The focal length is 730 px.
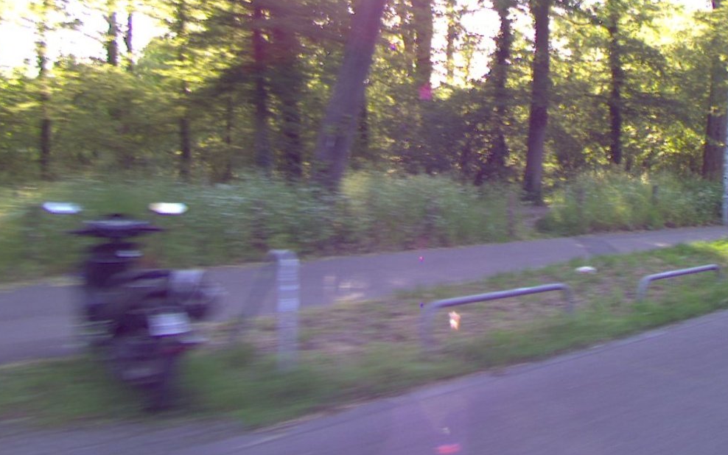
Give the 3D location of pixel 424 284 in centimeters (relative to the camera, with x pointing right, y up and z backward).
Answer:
(72, -63, -851)

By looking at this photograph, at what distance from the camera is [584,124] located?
25047mm

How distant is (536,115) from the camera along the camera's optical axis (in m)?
21.0

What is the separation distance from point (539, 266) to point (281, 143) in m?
10.1

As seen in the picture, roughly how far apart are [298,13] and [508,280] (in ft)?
27.0

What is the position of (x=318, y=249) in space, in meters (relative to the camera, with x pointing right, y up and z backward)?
(-0.65, -0.31, -10.75)

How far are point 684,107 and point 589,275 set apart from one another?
711 inches

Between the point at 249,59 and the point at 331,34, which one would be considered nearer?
the point at 331,34

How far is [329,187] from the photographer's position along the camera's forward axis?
38.5 ft

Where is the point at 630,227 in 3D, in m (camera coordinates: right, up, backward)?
(5.69, 0.01, -15.34)

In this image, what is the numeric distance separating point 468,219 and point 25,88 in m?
14.5

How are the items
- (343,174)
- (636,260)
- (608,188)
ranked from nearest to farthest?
(636,260) < (343,174) < (608,188)

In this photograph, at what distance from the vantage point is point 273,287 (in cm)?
852

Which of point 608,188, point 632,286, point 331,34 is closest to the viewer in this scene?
point 632,286

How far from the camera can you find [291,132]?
68.9 ft

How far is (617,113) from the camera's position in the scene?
82.2ft

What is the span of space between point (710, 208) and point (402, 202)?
9821 millimetres

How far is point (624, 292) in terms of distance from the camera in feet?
27.6

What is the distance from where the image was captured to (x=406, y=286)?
8.38 m

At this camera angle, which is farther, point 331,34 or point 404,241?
point 331,34

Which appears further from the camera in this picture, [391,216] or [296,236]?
[391,216]

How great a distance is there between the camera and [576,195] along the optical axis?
15082mm

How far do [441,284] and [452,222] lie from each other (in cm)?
418
